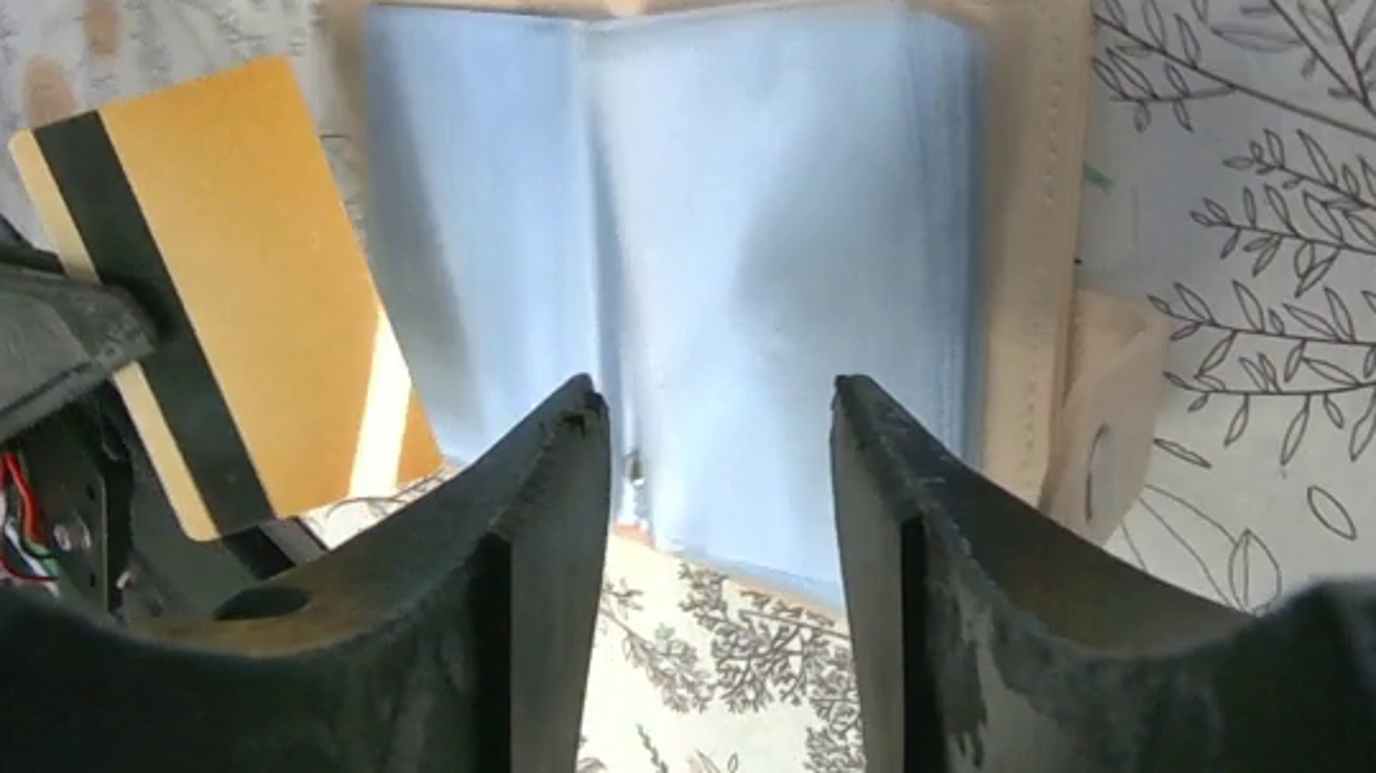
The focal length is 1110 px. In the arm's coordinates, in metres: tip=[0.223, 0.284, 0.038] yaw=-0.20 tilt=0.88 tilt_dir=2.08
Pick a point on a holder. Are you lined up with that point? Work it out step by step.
Holder: at (1035, 225)
Going straight down, the gripper lands at: (825, 349)
Error right in the picture ≈ 0.030 m
Error up in the picture ≈ 0.022 m
Picture right, in the arm's axes = (cos(yaw), sin(yaw)) = (cos(-0.20), sin(-0.20)) = (0.980, -0.199)
Picture up, in the arm's axes = (-sin(yaw), cos(yaw)) = (0.199, 0.980)
Move = error right × picture right + error up × picture up = 0.030 × (0.980, -0.199) + 0.022 × (0.199, 0.980) = (0.034, 0.016) m
Target = tip + move = (0.223, 0.284) + (0.034, 0.016) = (0.257, 0.300) m
Length of the move = √(0.034² + 0.016²) = 0.038 m
Lined up (within 0.02 m)? 0.038 ≥ 0.02, so no
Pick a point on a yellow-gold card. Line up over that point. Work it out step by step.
Yellow-gold card: at (246, 279)
Going straight down, the gripper lands at: (825, 349)
Error right in the picture ≈ -0.106 m
Error up in the picture ≈ 0.002 m
Picture right, in the arm's axes = (cos(yaw), sin(yaw)) = (cos(-0.20), sin(-0.20)) = (0.980, -0.199)
Picture up, in the arm's axes = (-sin(yaw), cos(yaw)) = (0.199, 0.980)
Move = error right × picture right + error up × picture up = -0.106 × (0.980, -0.199) + 0.002 × (0.199, 0.980) = (-0.103, 0.023) m
Target = tip + move = (0.223, 0.284) + (-0.103, 0.023) = (0.120, 0.307) m
Length of the move = √((-0.103)² + 0.023²) = 0.106 m
Lined up already (within 0.02 m)? 0.106 ≥ 0.02, so no
